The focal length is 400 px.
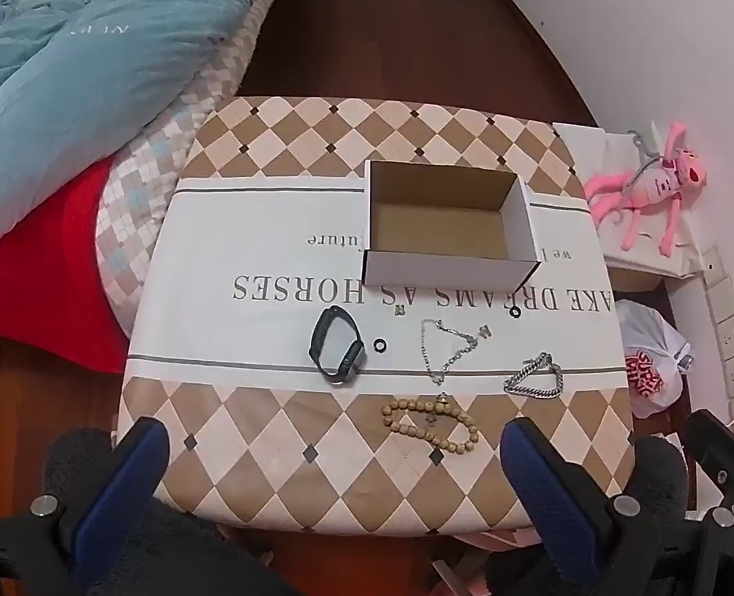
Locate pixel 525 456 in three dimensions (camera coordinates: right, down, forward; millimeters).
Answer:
(42, 41, 94)

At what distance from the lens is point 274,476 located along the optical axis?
13.59 inches

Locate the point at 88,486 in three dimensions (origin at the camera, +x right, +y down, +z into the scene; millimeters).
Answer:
(-60, 41, 65)

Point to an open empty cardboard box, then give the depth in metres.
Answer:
[451, 231], 0.469 metres

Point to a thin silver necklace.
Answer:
[444,346]

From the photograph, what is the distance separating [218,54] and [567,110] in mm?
1289

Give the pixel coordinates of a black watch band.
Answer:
[338,346]

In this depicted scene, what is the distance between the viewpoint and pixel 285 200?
0.478 meters

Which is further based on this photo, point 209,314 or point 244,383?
point 209,314

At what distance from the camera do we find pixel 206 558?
0.940 feet

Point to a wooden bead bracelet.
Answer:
(428,424)

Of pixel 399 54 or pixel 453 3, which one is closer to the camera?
pixel 399 54

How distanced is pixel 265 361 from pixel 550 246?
370 millimetres

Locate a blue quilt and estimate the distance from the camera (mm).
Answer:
(66, 53), 356 mm

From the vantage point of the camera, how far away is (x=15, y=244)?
1.248ft

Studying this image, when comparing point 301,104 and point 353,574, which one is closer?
point 301,104

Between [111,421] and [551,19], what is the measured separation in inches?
81.98

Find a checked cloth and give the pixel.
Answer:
[263,447]

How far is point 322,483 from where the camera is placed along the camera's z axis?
34.5cm

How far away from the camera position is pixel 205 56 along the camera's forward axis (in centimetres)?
53.5

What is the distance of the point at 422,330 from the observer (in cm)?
41.5

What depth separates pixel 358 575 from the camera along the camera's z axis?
659 millimetres

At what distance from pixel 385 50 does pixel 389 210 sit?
1.249m
